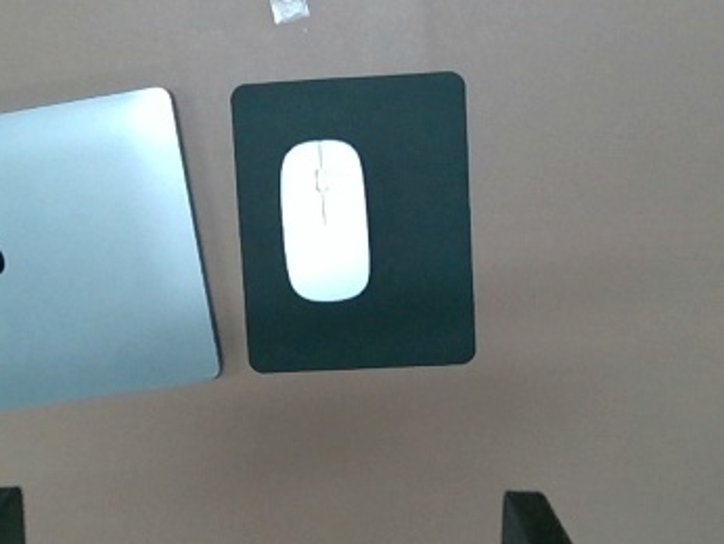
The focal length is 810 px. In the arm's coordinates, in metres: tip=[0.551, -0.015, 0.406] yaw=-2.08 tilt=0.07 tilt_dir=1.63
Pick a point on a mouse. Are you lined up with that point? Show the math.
Mouse: pixel (325, 220)
Where the gripper would land: (336, 217)
Offset right in the picture ≈ -0.008 m
Offset up in the picture ≈ -0.002 m
Picture right, in the arm's axes = (cos(yaw), sin(yaw)) = (cos(-2.08), sin(-2.08)) = (-0.487, -0.873)
Picture up, in the arm's axes = (-sin(yaw), cos(yaw)) = (0.873, -0.487)
Move = offset right × picture right + offset up × picture up = -0.008 × (-0.487, -0.873) + (-0.002) × (0.873, -0.487) = (0.002, 0.008) m
Target = tip + move = (0.551, -0.015) + (0.002, 0.008) = (0.553, -0.007) m
Length of the move = √(0.002² + 0.008²) = 0.008 m
Lined up (within 0.02 m)? 0.008 < 0.02, so yes
